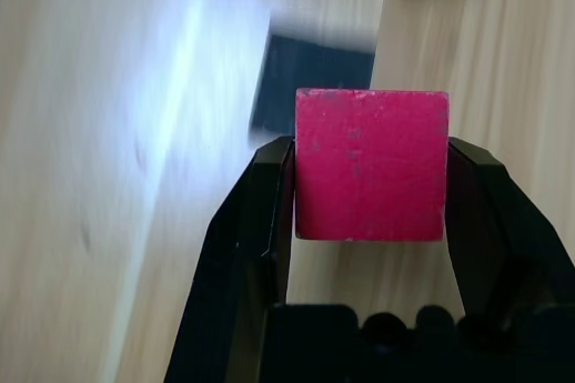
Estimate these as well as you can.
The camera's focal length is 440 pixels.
camera to the red block near (x=371, y=147) distance pls
Round it. -> I'd say 12 cm.
Does the red block near (x=371, y=147) measure wider than 2 cm across? -> yep
